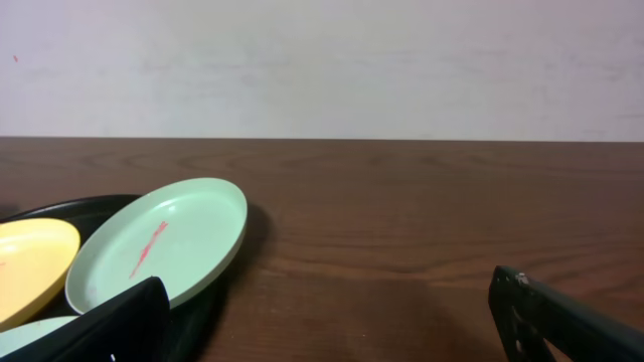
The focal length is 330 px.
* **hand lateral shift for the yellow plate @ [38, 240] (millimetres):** left: 331
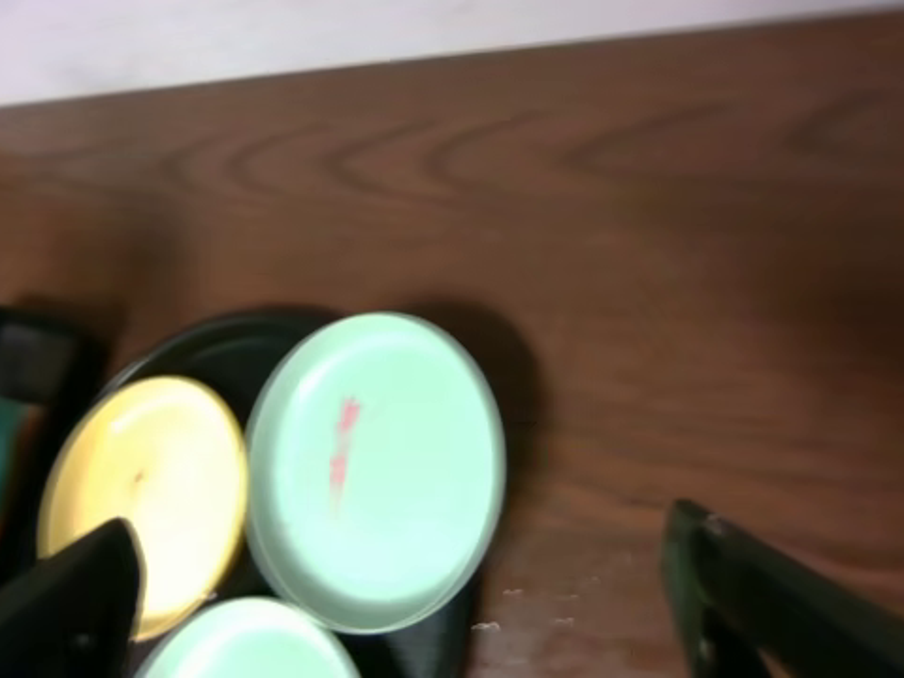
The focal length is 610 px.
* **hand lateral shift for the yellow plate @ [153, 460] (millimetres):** left: 181
